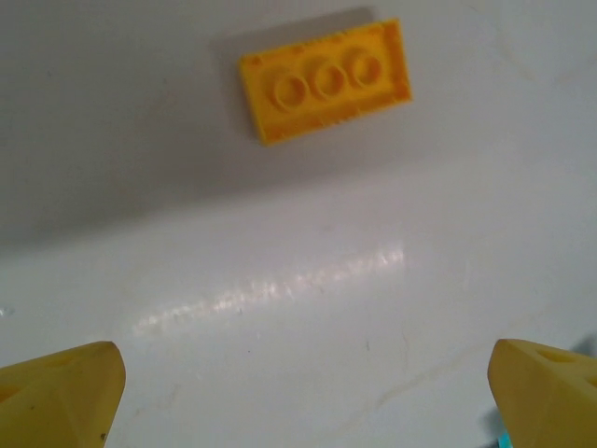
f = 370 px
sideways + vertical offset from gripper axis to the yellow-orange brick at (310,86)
2 mm right, 59 mm up
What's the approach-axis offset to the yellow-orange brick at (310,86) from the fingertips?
roughly 76 mm
